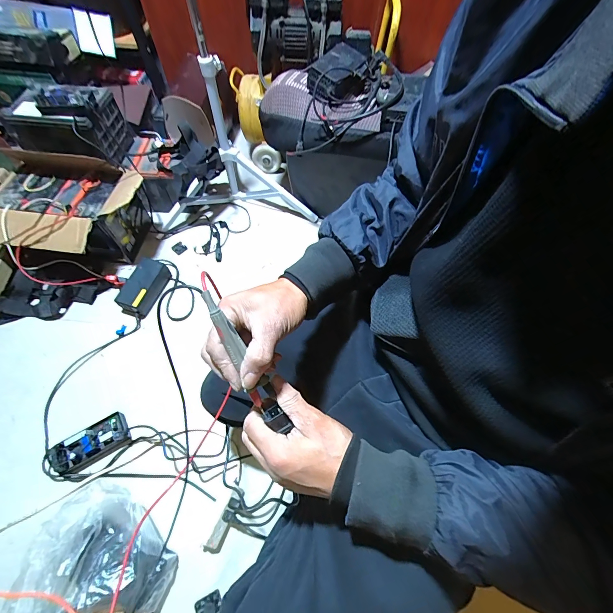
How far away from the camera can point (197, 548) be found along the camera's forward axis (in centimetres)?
66.2

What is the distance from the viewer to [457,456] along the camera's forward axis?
0.290 metres

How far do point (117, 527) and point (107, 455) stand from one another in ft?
0.552

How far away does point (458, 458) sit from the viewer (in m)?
0.284

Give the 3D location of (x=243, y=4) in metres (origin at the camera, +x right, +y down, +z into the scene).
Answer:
(-0.210, -1.012, 1.020)

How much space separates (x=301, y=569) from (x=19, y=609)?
619 mm

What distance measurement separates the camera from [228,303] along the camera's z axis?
0.307m

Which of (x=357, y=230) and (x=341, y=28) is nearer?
(x=357, y=230)

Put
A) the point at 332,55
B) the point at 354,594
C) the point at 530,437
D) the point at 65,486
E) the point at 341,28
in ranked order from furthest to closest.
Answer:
the point at 341,28
the point at 332,55
the point at 65,486
the point at 354,594
the point at 530,437

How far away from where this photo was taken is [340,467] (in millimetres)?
283

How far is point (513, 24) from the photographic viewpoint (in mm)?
184

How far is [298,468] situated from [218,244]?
88.3 centimetres

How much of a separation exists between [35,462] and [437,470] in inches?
35.89

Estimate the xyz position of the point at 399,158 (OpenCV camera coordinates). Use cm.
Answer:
(10.9, -17.3, 35.5)

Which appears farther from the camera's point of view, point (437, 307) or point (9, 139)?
point (9, 139)

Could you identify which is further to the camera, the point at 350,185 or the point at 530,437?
the point at 350,185

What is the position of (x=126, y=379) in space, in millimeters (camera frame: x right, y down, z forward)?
(-500, 203, 846)

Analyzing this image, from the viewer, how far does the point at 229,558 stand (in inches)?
25.92

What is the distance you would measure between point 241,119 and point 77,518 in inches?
46.07

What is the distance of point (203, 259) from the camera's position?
40.09 inches

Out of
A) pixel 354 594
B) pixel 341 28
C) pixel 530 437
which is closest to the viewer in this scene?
pixel 530 437

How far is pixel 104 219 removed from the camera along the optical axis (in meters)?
0.841

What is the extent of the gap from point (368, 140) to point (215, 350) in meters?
0.713
